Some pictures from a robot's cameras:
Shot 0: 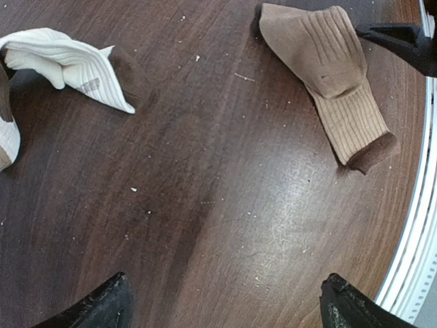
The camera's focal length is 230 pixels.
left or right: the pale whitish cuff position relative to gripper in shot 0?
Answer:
Left.
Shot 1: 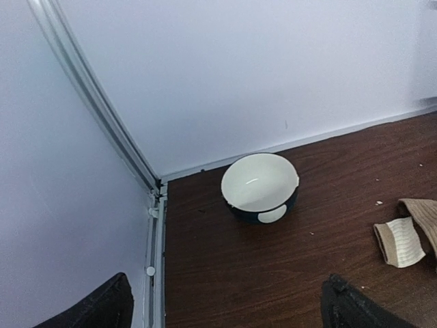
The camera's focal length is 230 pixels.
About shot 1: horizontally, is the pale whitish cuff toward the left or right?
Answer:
Right.
